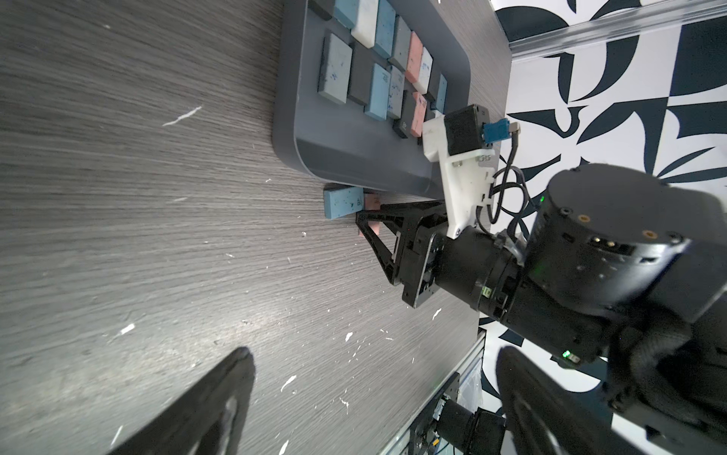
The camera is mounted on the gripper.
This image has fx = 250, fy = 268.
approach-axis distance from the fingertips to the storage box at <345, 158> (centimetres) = 18.5
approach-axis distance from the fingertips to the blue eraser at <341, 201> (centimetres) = 16.1
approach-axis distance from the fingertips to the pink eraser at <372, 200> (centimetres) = 20.1
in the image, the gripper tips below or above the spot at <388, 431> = above
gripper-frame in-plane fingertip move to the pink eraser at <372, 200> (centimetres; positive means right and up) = [+0.3, -2.3]
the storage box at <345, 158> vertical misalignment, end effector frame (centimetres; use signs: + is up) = +2.6
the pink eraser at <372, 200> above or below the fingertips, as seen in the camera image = above
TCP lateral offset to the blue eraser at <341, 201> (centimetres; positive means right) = -2.7
